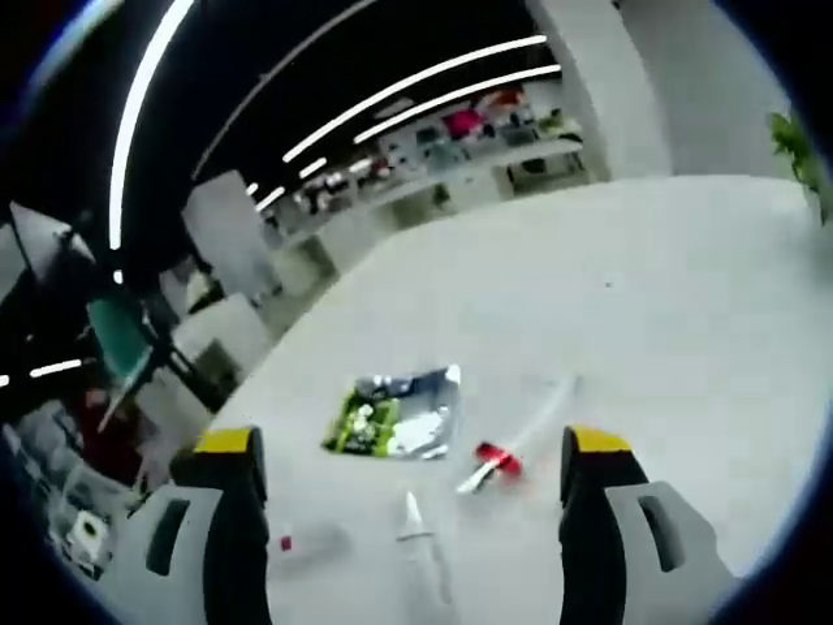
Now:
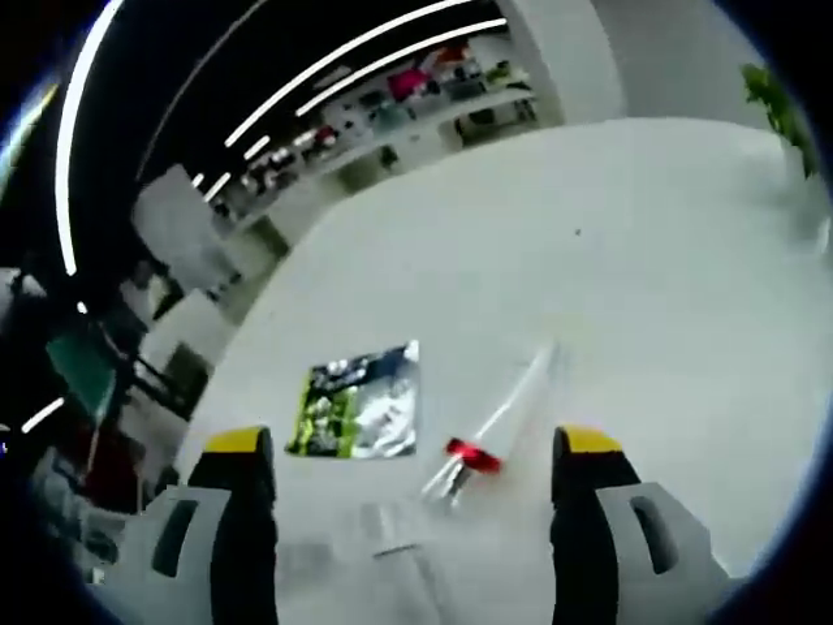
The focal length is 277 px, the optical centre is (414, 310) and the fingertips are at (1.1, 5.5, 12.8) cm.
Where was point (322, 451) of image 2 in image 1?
[357, 450]
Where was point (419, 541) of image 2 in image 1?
[438, 532]
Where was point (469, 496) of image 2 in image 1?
[492, 497]
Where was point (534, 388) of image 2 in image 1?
[560, 410]
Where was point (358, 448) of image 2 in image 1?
[394, 450]
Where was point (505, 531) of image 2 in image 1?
[521, 530]
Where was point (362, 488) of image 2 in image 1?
[392, 484]
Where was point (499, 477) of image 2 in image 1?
[521, 482]
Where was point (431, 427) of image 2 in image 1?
[465, 438]
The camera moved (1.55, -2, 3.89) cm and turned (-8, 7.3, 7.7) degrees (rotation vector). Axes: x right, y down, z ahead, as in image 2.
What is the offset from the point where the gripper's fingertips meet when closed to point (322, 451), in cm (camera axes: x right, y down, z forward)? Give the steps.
Match in image 1: (357, 450)
Lens distortion: too large to triangulate
Estimated depth ≈ 24.6 cm
Right of the camera ≈ -9.4 cm
Down from the camera ≈ 14.4 cm
Offset = (right, down, depth) − fingertips = (-9.4, 14.4, 24.6) − (1.1, 5.5, 12.8) = (-10.5, 8.9, 11.8) cm
Would the fingertips close on that exact spot? no
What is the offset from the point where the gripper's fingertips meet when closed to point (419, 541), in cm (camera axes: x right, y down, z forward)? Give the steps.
Match in image 1: (438, 532)
Lens distortion: too large to triangulate
Estimated depth ≈ 15.3 cm
Right of the camera ≈ 0.4 cm
Down from the camera ≈ 17.1 cm
Offset = (right, down, depth) − fingertips = (0.4, 17.1, 15.3) − (1.1, 5.5, 12.8) = (-0.7, 11.6, 2.5) cm
Would the fingertips close on that exact spot? no
